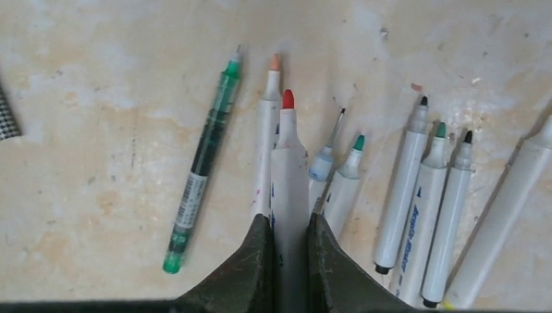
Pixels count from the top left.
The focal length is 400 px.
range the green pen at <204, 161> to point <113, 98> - 6.0 centimeters
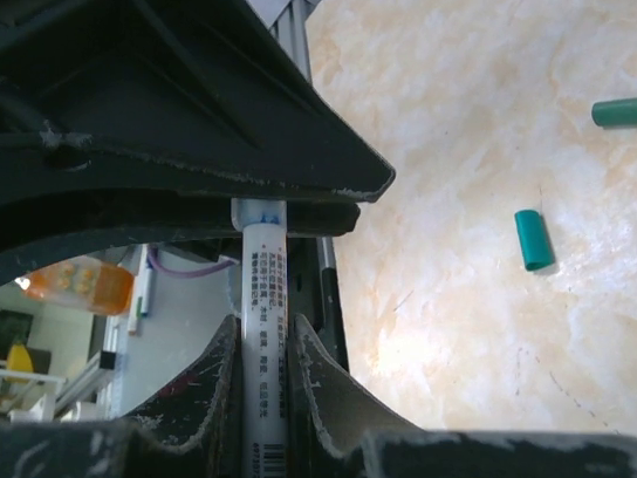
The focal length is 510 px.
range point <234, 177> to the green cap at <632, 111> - 20.9 centimeters
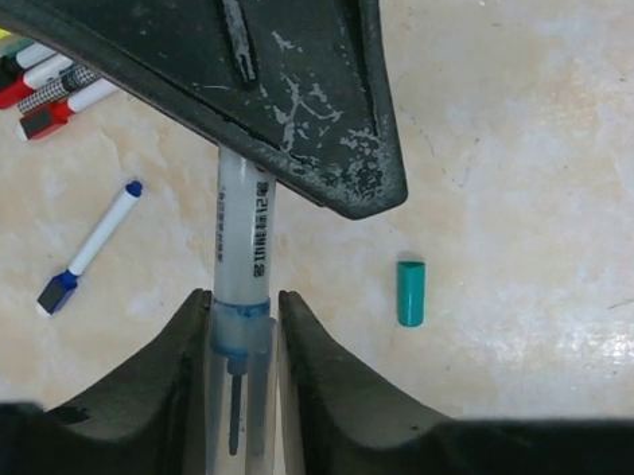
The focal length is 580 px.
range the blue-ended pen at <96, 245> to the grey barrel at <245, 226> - 24.3 centimeters
